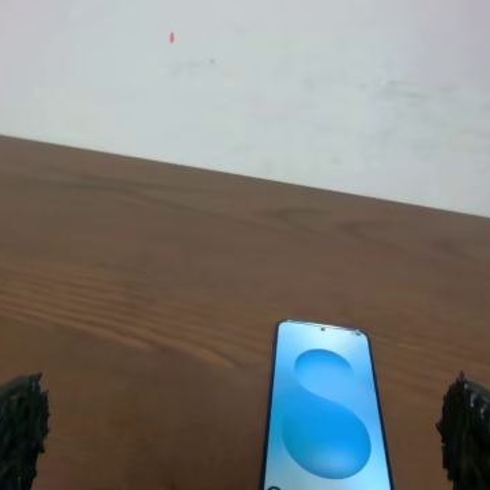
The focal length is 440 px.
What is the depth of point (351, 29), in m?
0.514
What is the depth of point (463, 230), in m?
0.554
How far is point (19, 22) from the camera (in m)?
0.572
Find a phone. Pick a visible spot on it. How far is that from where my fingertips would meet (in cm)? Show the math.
Where the fingertips would meet: pixel (243, 402), depth ≈ 9.5 cm
Phone: pixel (324, 449), depth ≈ 26.4 cm
Forward = object depth - fingertip depth = 26.4 - 9.5 = 16.9 cm
Right of the fingertips ≈ 4.7 cm
Down from the fingertips ≈ 8.9 cm
Distance = √(forward² + right² + down²) = √(16.9² + 4.7² + 8.9²) = 19.7 cm
